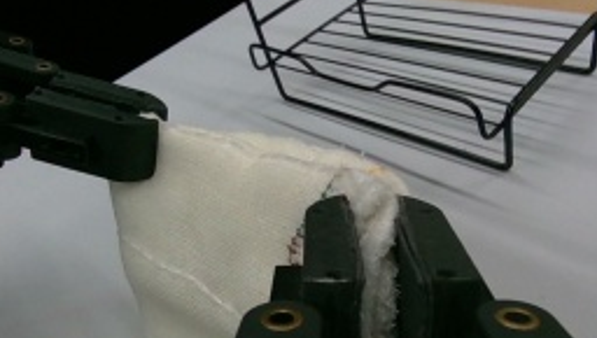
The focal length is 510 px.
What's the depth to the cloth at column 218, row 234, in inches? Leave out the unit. 6.4
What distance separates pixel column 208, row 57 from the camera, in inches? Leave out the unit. 20.7
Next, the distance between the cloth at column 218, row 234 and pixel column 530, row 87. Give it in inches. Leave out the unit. 7.6
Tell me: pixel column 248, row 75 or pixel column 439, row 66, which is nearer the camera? pixel column 439, row 66
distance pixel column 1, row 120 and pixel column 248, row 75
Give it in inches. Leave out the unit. 12.7
